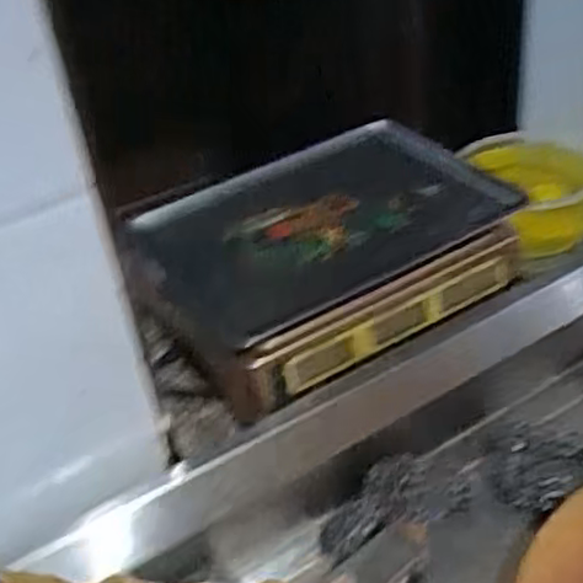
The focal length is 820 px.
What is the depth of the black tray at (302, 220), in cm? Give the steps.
Edges: (126, 233), (524, 197)
Real span ≈ 40.2 cm
Apparent span = √((524 − 126)² + (233 − 197)²) = 400 px
Depth = focal length × real span / apparent span = 820 × 40.2 / 400 = 82.4 cm
